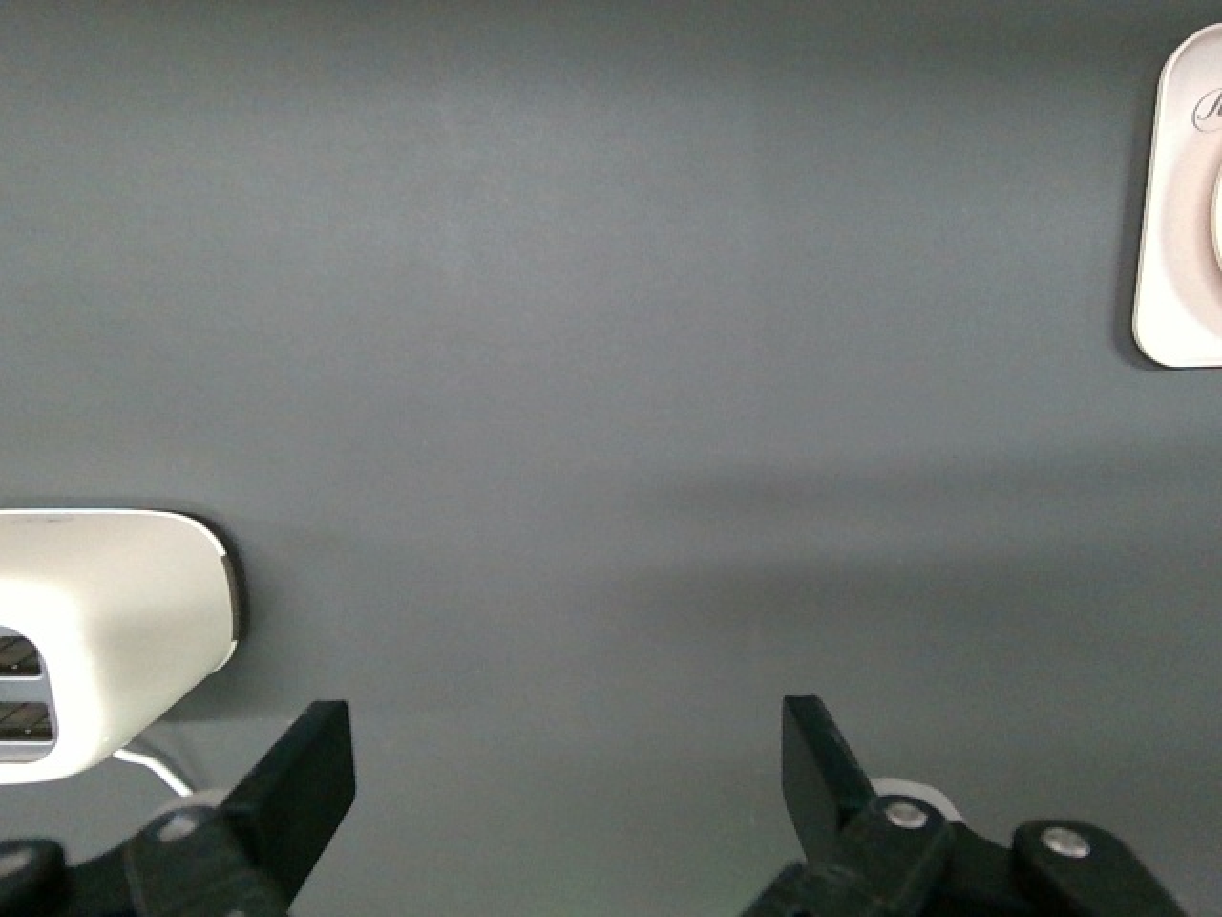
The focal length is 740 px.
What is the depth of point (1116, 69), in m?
0.492
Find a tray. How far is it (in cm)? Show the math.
Location: (1158, 251)
Edges: (1177, 48), (1177, 367)
Size in pixels = 367 - 48 = 319 px
True size ~ 21.1 cm
Depth = focal length * true size / size in pixels = 740 * 21.1 / 319 = 48.9 cm
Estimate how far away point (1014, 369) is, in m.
0.533
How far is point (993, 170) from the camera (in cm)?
50.6
